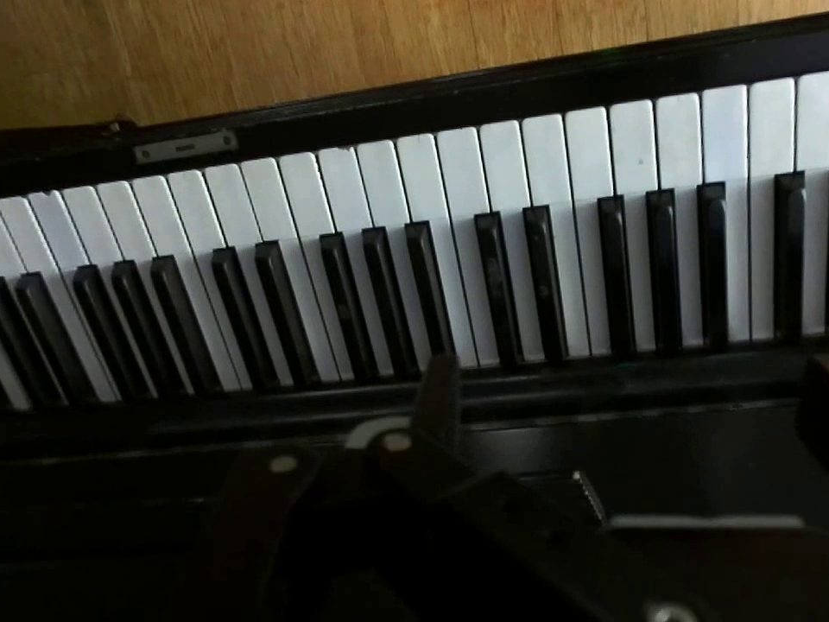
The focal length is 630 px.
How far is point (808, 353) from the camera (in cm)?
36.3
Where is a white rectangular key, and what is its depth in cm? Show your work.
Position in the image: (769, 93)
Opposite edges: (772, 80), (772, 338)
Apparent span = 338 - 80 = 258 px
Real span ≈ 14.4 cm
Distance = focal length · real span / apparent span = 630 · 14.4 / 258 = 35.2 cm
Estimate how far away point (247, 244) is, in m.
0.385
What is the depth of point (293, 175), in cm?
36.6
